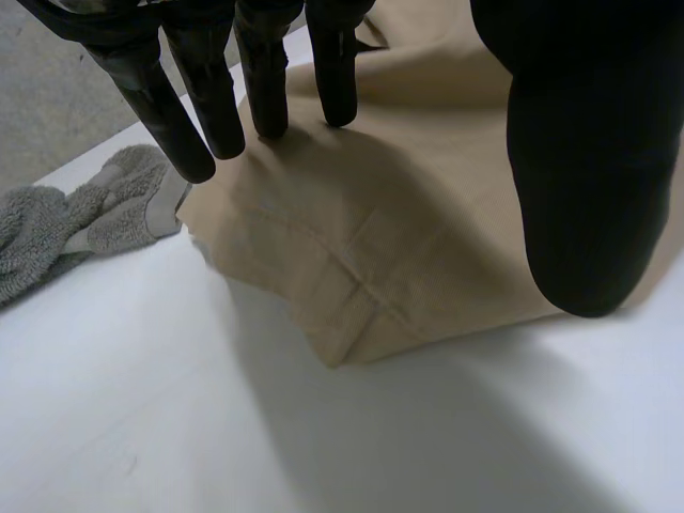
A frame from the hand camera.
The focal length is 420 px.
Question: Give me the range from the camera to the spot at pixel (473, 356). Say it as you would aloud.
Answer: six inches

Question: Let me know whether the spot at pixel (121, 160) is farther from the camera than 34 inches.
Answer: no

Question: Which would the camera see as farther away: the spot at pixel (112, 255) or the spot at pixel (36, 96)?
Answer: the spot at pixel (36, 96)

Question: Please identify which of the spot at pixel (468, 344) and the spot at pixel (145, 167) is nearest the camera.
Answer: the spot at pixel (468, 344)

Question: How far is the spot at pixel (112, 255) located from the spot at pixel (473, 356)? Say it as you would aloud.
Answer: ten inches

